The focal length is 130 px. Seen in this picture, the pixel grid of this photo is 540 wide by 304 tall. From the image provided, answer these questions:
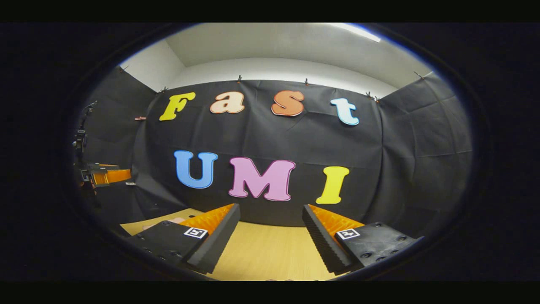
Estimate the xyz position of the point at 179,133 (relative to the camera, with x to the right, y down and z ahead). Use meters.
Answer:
(-0.655, -0.238, 0.718)

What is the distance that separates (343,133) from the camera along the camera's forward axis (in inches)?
26.30

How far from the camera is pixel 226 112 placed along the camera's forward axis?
2.393 feet

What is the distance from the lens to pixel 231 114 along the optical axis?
0.727m

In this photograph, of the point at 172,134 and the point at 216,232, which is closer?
the point at 216,232

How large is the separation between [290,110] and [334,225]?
748 millimetres

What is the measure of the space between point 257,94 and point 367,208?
1.227 metres

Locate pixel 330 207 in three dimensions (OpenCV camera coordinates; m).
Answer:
(0.391, 0.334, 0.703)

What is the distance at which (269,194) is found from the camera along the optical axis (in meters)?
0.731

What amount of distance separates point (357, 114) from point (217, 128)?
951 millimetres

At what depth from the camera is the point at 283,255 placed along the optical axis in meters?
0.506

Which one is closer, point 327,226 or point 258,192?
point 327,226

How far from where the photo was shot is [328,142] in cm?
68.2

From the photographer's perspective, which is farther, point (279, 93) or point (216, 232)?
point (279, 93)

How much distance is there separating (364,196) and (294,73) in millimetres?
1170

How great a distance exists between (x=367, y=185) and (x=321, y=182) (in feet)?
1.249

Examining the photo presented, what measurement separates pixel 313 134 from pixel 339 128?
0.598ft

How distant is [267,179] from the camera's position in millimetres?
725

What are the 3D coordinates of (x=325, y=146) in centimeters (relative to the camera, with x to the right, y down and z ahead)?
(31.8, -10.4, 68.5)

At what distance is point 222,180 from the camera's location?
0.767m

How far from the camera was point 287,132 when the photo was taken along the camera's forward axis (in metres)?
0.704
